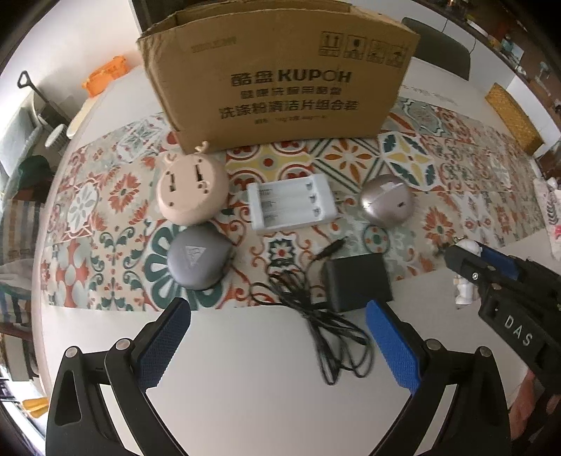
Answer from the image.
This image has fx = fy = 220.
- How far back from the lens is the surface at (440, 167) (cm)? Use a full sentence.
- The surface at (440, 167) is at a depth of 22.5 cm.
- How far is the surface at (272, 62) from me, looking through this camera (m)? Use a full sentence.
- From where the picture was taken, the surface at (272, 62) is about 0.130 m away.
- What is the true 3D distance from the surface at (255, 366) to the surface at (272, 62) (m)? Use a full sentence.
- The segment joining the surface at (255, 366) and the surface at (272, 62) has a length of 0.250 m.
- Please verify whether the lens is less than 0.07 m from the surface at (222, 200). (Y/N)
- N
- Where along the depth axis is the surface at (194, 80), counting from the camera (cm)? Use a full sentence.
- In this image, the depth of the surface at (194, 80) is roughly 13.4 cm.
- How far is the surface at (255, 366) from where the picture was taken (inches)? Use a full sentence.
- The surface at (255, 366) lies at roughly 6.2 in from the camera.
